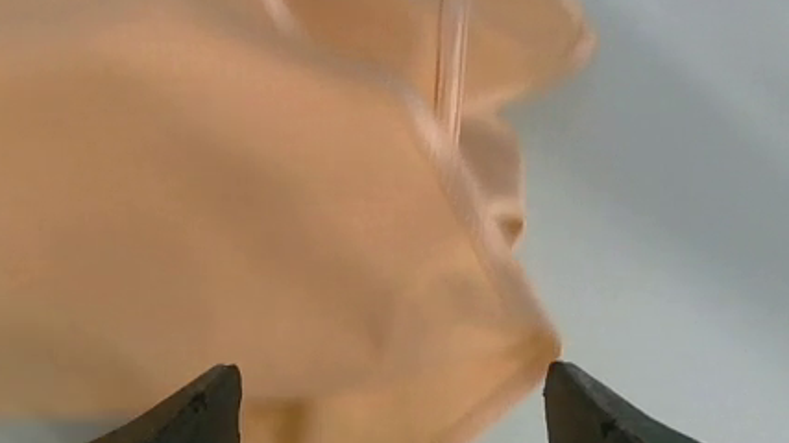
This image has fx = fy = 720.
Find the left/right offset of the napkin seen at (172,181) relative to the tips of the gripper. It comes to 6.2 cm left.
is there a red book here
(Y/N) N
